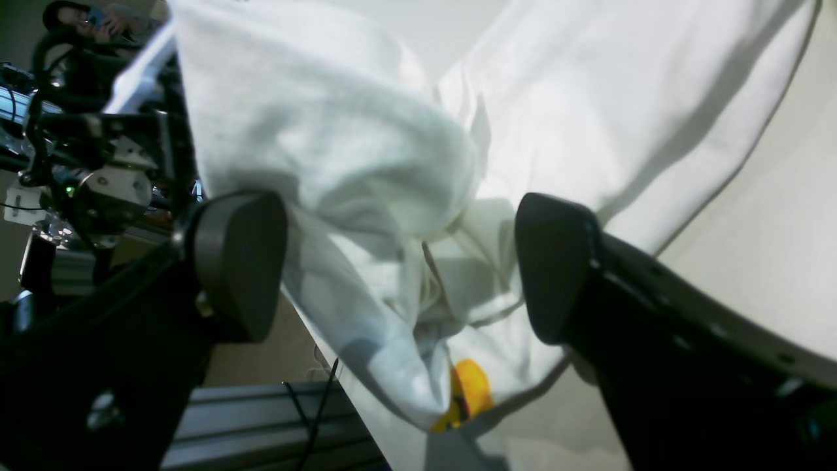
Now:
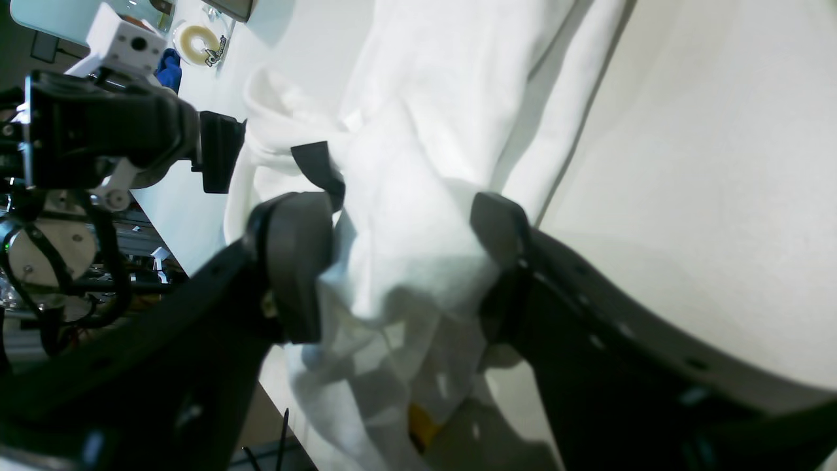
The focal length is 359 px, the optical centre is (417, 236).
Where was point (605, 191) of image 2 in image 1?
[768, 220]
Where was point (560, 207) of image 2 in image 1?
[704, 231]
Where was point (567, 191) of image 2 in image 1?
[719, 211]
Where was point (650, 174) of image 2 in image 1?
[830, 214]
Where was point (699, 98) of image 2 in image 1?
out of view
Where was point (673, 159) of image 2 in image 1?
out of view
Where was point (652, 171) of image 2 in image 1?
[833, 211]
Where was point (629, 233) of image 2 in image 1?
[788, 271]
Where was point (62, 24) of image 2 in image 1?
out of view
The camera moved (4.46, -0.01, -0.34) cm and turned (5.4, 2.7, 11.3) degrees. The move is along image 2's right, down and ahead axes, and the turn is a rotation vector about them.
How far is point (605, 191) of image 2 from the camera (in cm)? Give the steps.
In image 1: (768, 220)
Lens distortion: small
With the camera's turn undone = (768, 220) rotated by (-5.4, -2.7, -11.3) degrees = (728, 190)
Parallax in x = 728 - 605 = 123 px
Pixels from centre = 728 - 417 = 311 px
Depth = (focal length × move right - pixels from centre × move ahead) / parallax = (359 × 4.46 - 311 × (-0.34)) / 123 = (1601.14 - (-105.74)) / 123 = 1706.88 / 123 = 13.9 cm
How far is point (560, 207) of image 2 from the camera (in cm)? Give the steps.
In image 1: (704, 231)
Lens distortion: small
With the camera's turn undone = (704, 231) rotated by (-5.4, -2.7, -11.3) degrees = (673, 212)
Parallax in x = 673 - 560 = 113 px
Pixels from centre = 673 - 417 = 256 px
Depth = (focal length × move right - pixels from centre × move ahead) / parallax = (359 × 4.46 - 256 × (-0.34)) / 113 = (1601.14 - (-87.04)) / 113 = 1688.18 / 113 = 14.9 cm
